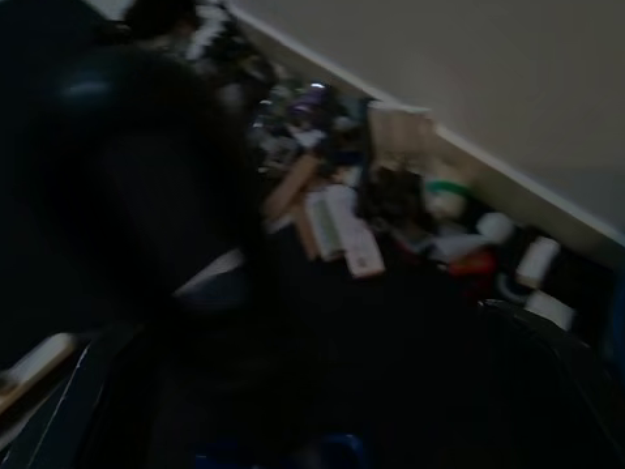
Range to pixel (x=465, y=139)?
0.753 metres.
closer to camera: pixel (x=294, y=209) or pixel (x=593, y=187)?
Pixel (x=593, y=187).
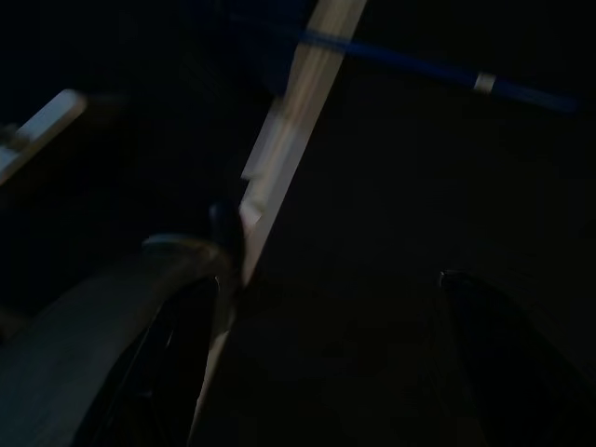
Range to pixel (x=193, y=299)?
0.077 metres.
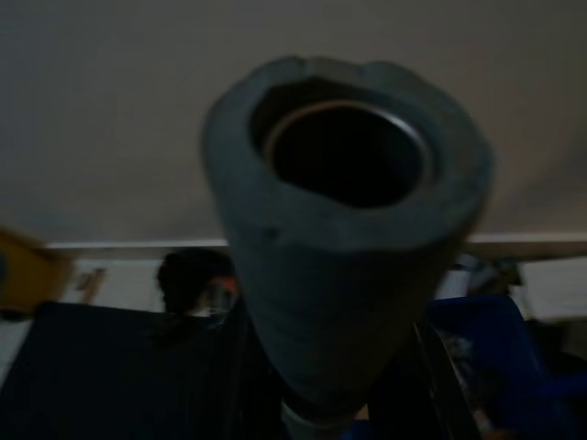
Range to pixel (x=160, y=300)?
0.859 metres.
